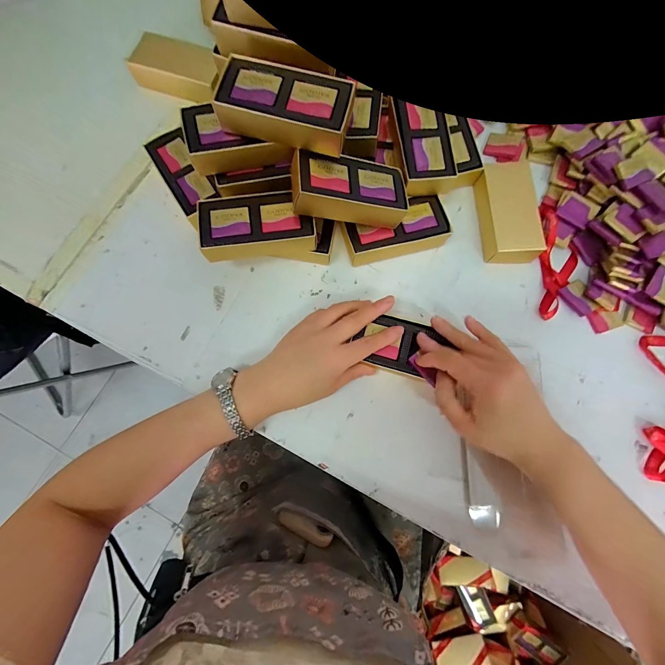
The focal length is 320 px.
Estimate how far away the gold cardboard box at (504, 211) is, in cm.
36.6
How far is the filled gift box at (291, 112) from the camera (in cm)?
28.2
